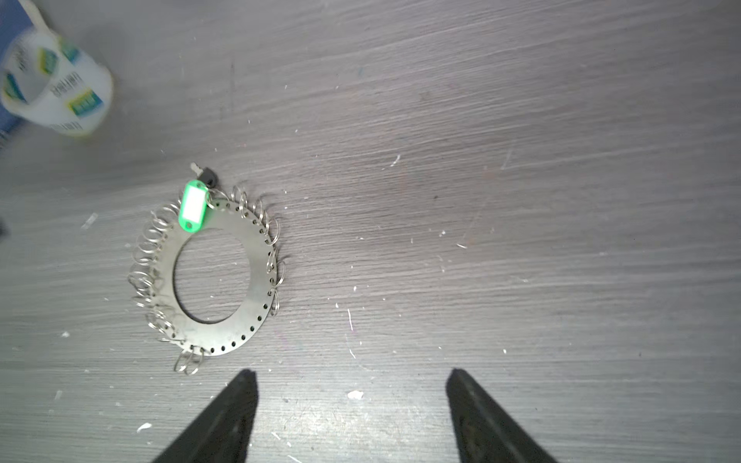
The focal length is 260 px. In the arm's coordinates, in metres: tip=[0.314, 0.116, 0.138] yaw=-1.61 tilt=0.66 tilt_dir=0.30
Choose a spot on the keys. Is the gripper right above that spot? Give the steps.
Keys: at (208, 178)
Going straight down, the gripper lands at: (388, 321)
Gap right in the picture ≈ -0.177 m
Gap up in the picture ≈ 0.128 m
Picture right, in the arm's axes = (cos(yaw), sin(yaw)) = (cos(-1.61), sin(-1.61)) = (-0.039, -0.999)
Picture up, in the arm's axes = (-sin(yaw), cos(yaw)) = (0.999, -0.039)
Move = gap right · picture right + gap up · picture up = -0.177 · (-0.039, -0.999) + 0.128 · (0.999, -0.039) = (0.135, 0.172) m
Target = tip + move = (0.314, 0.116) + (0.135, 0.172) = (0.449, 0.288) m
Length of the move = √(0.135² + 0.172²) = 0.219 m
Lined up (within 0.02 m)? 0.219 ≥ 0.02, so no
